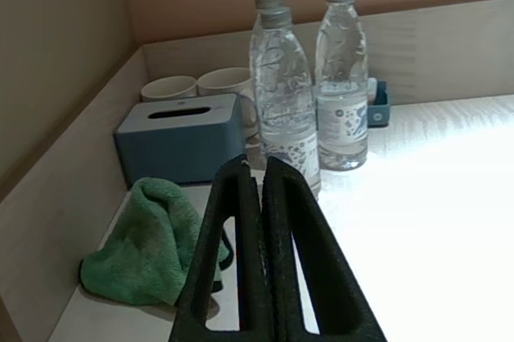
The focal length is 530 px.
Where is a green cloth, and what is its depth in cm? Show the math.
Position in the image: (148, 245)
Edges: (120, 302), (174, 183)
Apparent span = sqrt((174 - 120)^2 + (302 - 183)^2) = 131 px
Actual span: about 13.7 cm
Depth = focal length * actual span / apparent span = 530 * 13.7 / 131 = 55.4 cm
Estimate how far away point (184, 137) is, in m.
0.695
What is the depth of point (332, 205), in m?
0.637
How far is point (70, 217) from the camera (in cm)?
57.7
